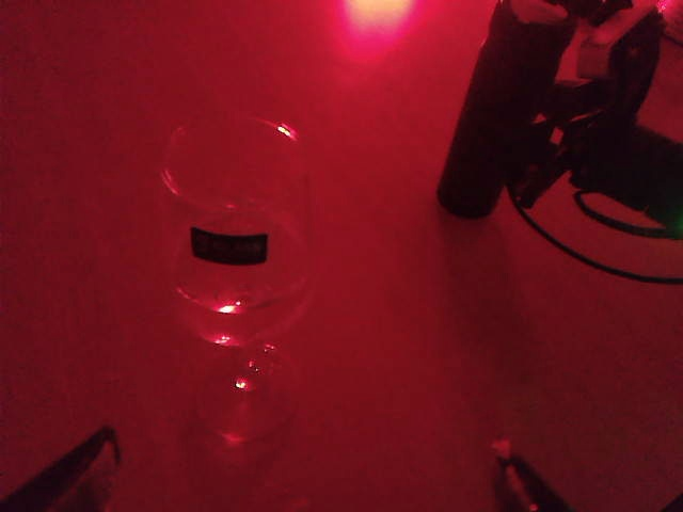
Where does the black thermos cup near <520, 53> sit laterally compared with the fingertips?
Estimate: 0.134 m to the right.

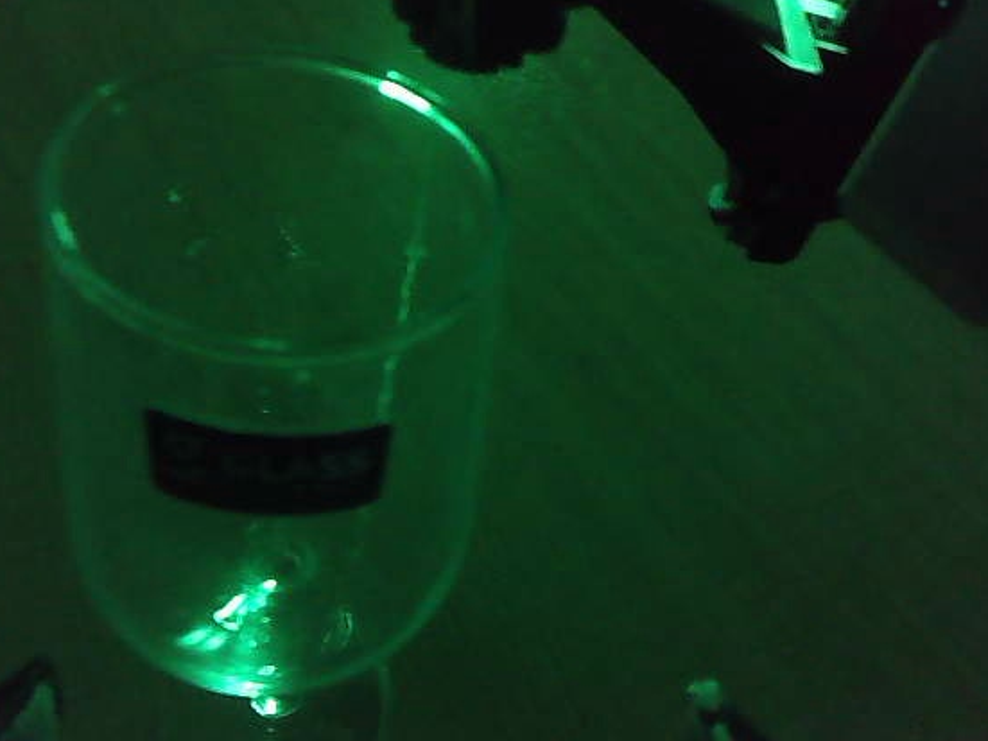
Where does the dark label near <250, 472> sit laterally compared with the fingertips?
Estimate: 0.014 m to the left.

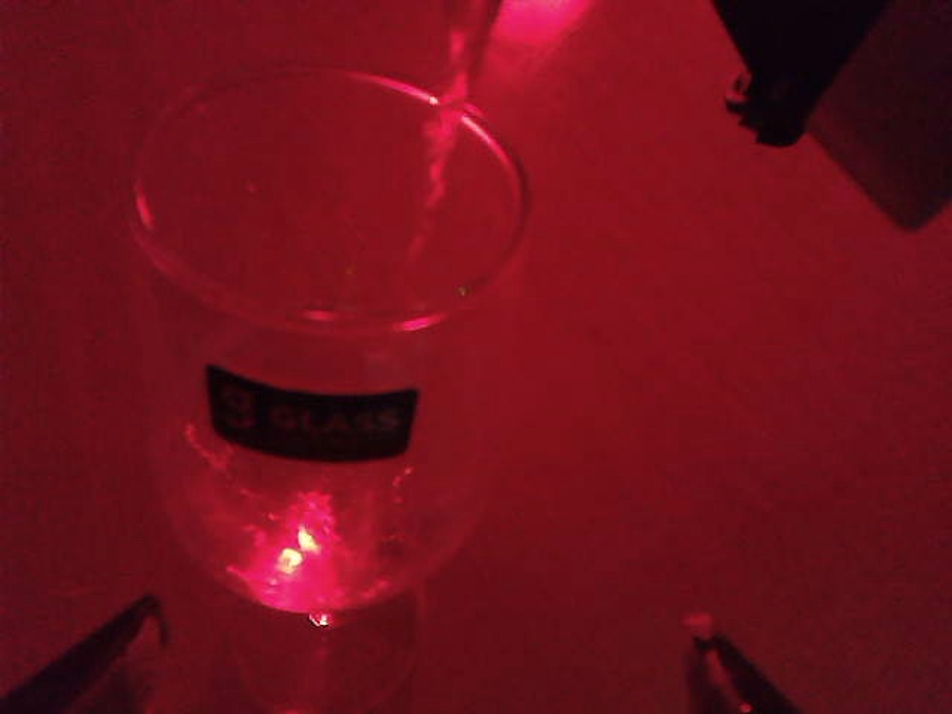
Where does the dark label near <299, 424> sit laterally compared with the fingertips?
Estimate: 0.017 m to the left.

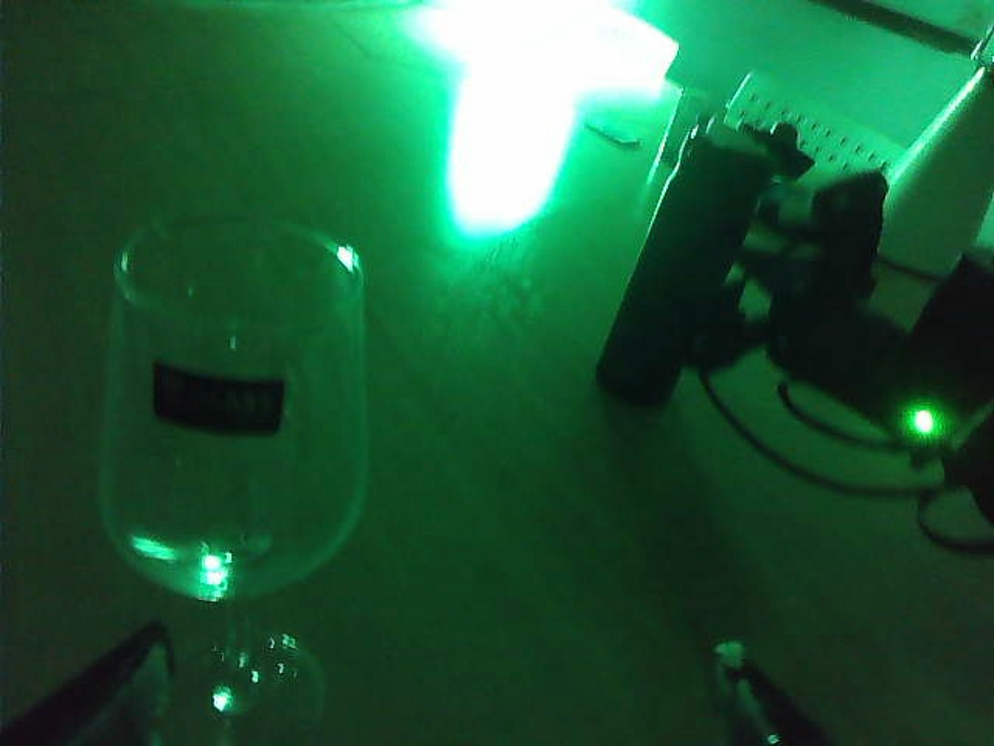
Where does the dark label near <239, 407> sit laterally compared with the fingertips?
Estimate: 0.055 m to the left.

